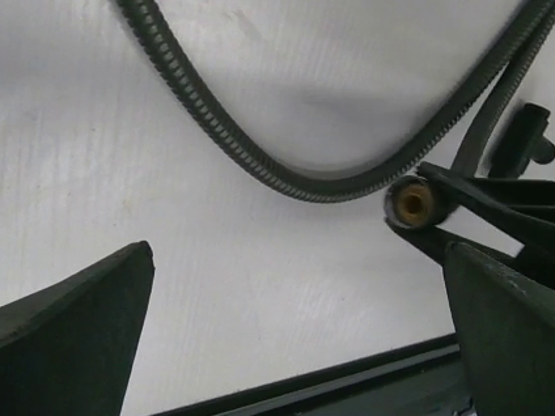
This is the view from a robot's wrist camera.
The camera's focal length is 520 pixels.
| TCP to the hose at (313, 190) along tool axis (meters) | 0.098 |
